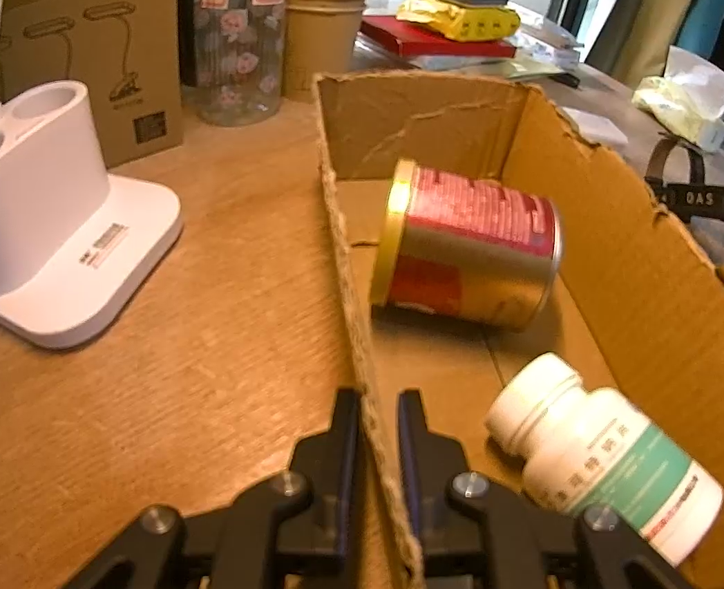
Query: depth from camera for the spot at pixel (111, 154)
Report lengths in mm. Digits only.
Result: 222
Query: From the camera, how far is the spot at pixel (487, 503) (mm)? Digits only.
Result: 71
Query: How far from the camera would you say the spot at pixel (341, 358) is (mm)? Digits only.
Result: 159
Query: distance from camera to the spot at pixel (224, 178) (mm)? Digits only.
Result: 230
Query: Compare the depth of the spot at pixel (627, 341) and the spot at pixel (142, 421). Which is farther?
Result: spot at pixel (627, 341)
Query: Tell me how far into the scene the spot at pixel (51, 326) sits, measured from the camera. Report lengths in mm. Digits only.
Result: 133
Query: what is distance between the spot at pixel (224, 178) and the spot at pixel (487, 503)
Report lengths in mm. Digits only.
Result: 218
